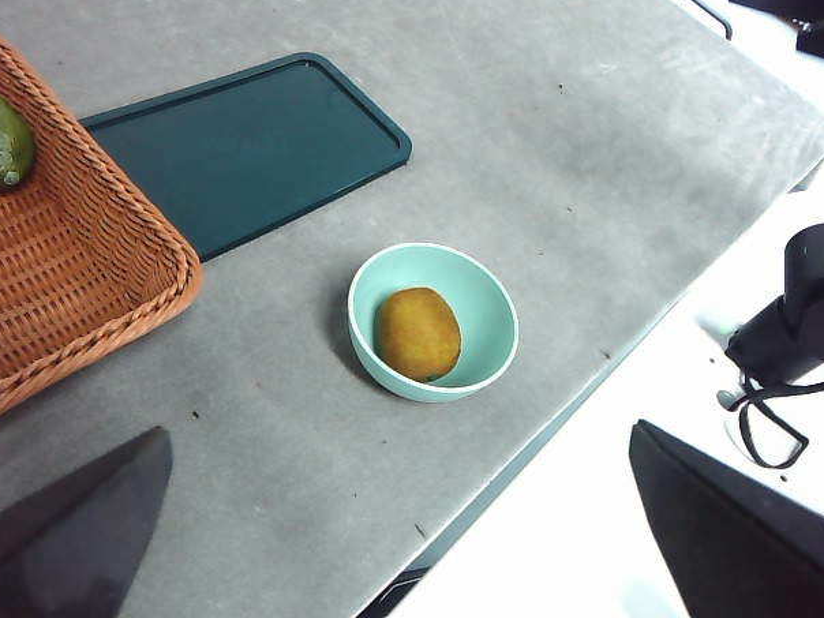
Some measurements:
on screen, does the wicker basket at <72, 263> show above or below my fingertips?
Above.
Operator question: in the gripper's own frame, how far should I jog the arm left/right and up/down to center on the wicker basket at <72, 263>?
Left by 22.4 cm, down by 5.9 cm.
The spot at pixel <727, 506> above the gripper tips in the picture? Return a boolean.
False.
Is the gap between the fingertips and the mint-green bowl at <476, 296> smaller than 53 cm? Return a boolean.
True
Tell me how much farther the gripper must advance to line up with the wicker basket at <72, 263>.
29.5 cm.
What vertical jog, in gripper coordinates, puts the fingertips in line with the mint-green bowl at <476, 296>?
Down by 9.3 cm.
